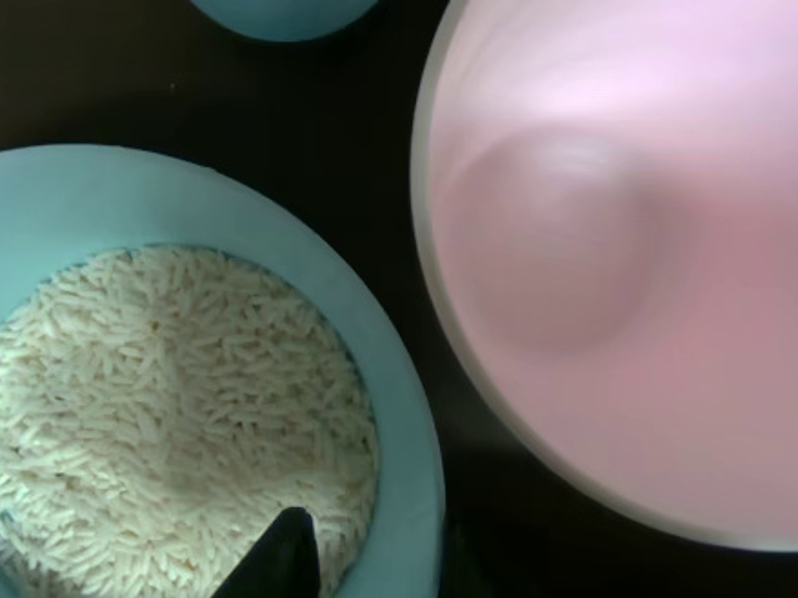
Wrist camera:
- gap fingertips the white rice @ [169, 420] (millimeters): 46
